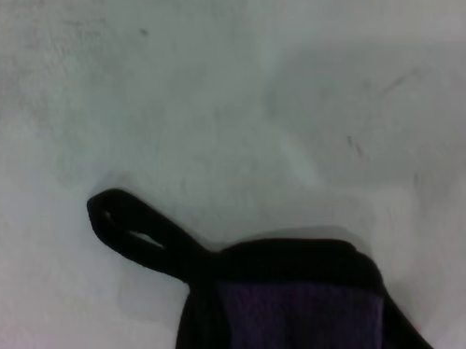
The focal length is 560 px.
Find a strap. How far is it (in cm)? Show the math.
Location: (126, 225)
Opposite edges: (89, 199), (201, 275)
Size in the image = √((201 - 89)² + (275 - 199)²) = 135 px
Physical size ≈ 4.6 cm
Distance = focal length · physical size / size in the image = 560 · 4.6 / 135 = 19.1 cm
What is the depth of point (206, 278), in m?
0.188
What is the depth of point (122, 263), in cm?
19.4
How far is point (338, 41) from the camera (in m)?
0.208
